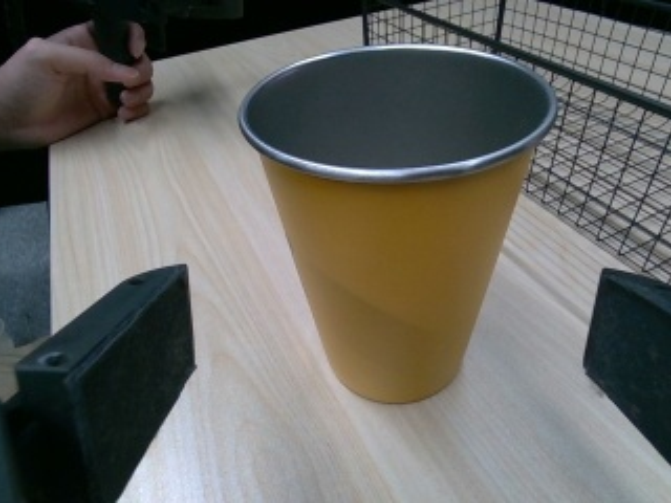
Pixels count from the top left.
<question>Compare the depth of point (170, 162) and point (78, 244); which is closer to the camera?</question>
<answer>point (78, 244)</answer>
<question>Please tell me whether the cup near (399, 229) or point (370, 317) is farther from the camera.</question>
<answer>point (370, 317)</answer>
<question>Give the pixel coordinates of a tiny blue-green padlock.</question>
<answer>tiny blue-green padlock not found</answer>
